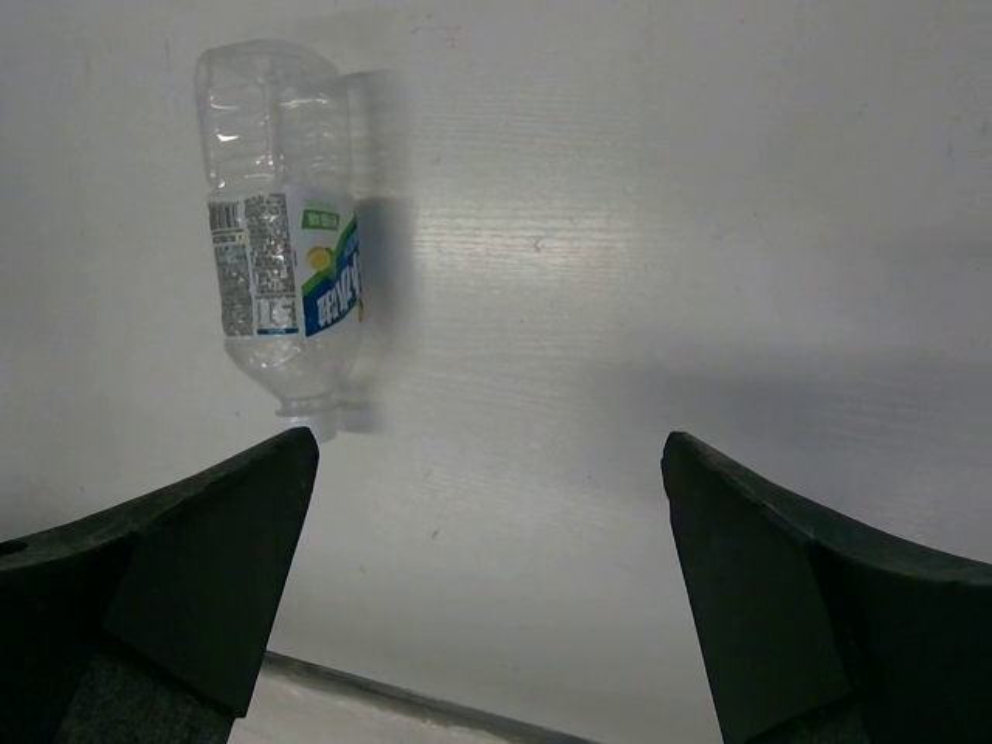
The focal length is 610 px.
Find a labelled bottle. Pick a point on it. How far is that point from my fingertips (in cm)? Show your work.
Where the fingertips would meet: pixel (485, 445), depth ≈ 14.9 cm
Labelled bottle: pixel (270, 96), depth ≈ 27.7 cm
Forward = object depth − fingertip depth = 27.7 − 14.9 = 12.8 cm
Right of the fingertips ≈ -10.4 cm
Down from the fingertips ≈ -14.4 cm
Distance = √(forward² + right² + down²) = √(12.8² + (-10.4)² + (-14.4)²) = 21.9 cm
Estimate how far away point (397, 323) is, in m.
0.337
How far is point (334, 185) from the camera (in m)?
0.299
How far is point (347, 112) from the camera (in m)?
0.322
